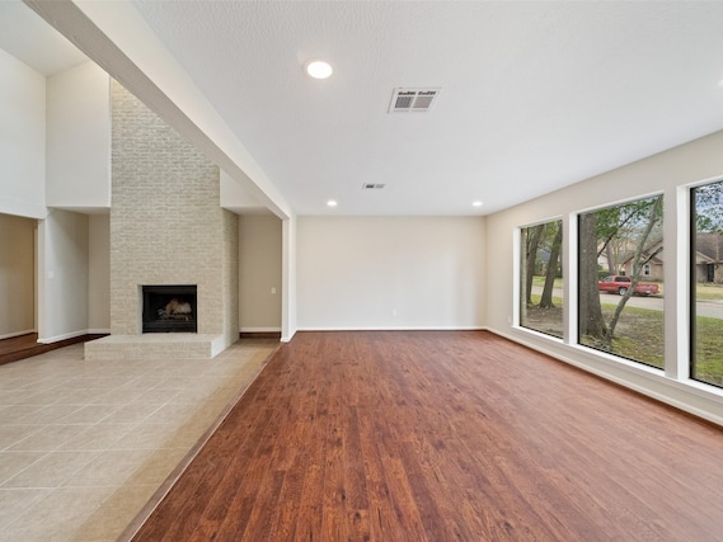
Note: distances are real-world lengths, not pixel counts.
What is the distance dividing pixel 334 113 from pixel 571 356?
441cm

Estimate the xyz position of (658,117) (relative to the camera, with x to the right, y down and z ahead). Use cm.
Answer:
(228, -119, 235)

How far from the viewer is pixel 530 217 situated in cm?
512

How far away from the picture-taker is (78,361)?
14.1 feet

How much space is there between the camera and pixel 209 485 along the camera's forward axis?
1.71 metres

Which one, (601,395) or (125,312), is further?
(125,312)

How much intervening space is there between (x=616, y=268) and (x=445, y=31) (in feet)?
12.6

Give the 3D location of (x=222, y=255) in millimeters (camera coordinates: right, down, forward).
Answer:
(-2564, -281, 5149)

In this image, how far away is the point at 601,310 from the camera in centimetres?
399

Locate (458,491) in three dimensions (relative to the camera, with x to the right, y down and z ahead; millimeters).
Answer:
(561, 1308, 1742)

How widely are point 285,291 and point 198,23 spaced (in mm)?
4412

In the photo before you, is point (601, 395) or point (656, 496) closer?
point (656, 496)

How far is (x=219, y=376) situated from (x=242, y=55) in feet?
12.2

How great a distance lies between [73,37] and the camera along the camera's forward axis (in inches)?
44.6

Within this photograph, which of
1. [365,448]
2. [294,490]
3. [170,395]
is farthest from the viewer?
[170,395]

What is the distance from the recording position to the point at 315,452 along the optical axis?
2.06m

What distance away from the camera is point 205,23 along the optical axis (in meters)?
1.33

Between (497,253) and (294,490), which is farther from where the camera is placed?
(497,253)

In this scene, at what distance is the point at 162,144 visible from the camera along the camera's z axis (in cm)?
508

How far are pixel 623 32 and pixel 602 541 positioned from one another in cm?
250

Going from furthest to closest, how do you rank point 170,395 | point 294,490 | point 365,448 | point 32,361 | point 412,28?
point 32,361 → point 170,395 → point 365,448 → point 294,490 → point 412,28

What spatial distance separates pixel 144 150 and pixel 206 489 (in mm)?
5752

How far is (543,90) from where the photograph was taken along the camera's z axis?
6.42 ft
